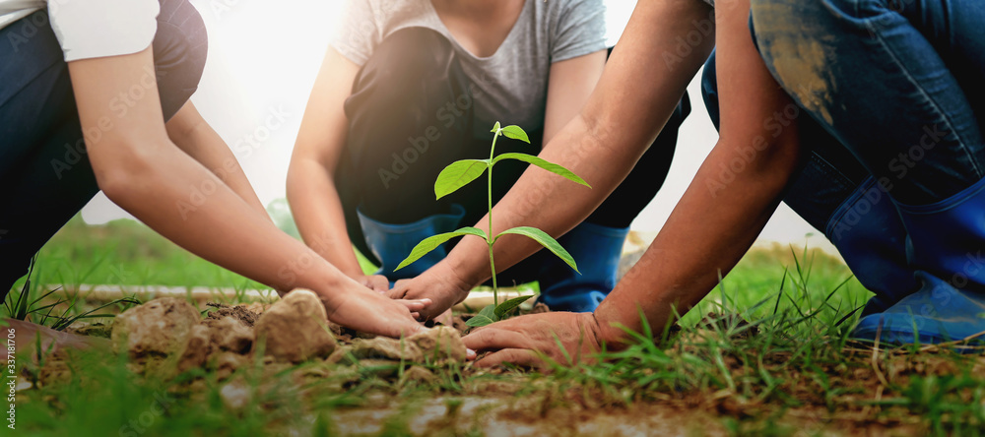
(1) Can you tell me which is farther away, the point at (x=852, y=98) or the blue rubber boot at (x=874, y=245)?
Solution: the blue rubber boot at (x=874, y=245)
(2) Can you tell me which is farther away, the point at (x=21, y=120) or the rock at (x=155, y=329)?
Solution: the point at (x=21, y=120)
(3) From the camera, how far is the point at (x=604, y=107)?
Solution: 0.967 m
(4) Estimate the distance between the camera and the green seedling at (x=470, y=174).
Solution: 0.851 m
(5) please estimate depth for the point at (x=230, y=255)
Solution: 0.892 m
